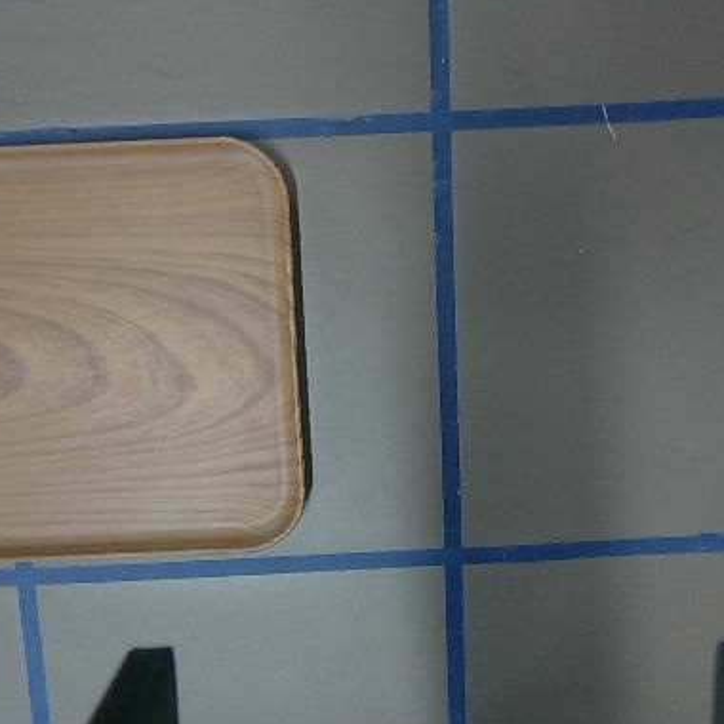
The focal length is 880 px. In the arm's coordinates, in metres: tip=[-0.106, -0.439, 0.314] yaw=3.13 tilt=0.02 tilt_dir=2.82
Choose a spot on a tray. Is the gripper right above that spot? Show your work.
Tray: at (29, 347)
Spot straight below the gripper: (388, 384)
Offset right in the picture: about -0.194 m
Offset up in the picture: about 0.025 m
Picture right, in the arm's axes = (cos(yaw), sin(yaw)) = (cos(3.13), sin(3.13)) = (-1.000, 0.012)
Picture up, in the arm's axes = (-sin(yaw), cos(yaw)) = (-0.012, -1.000)
Move = offset right * picture right + offset up * picture up = -0.194 * (-1.000, 0.012) + 0.025 * (-0.012, -1.000) = (0.194, -0.027) m
New position = tip + move = (-0.106, -0.439) + (0.194, -0.027) = (0.088, -0.466) m
Distance to move = sqrt(0.194^2 + (-0.027)^2) = 0.196 m
Lined up (within 0.02 m)? 0.196 >= 0.02, so no
